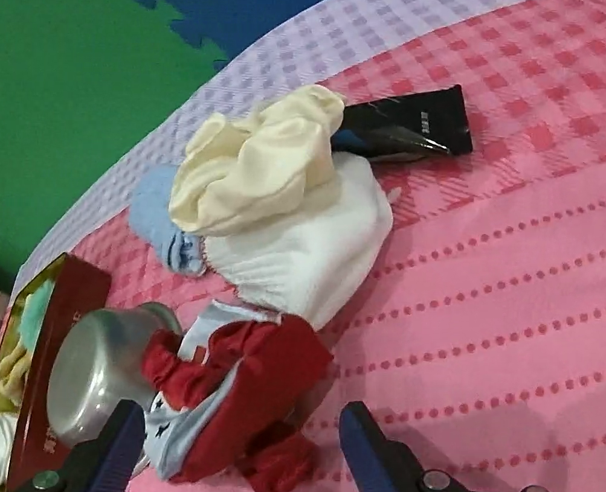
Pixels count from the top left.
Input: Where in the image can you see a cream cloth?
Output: (266,160)
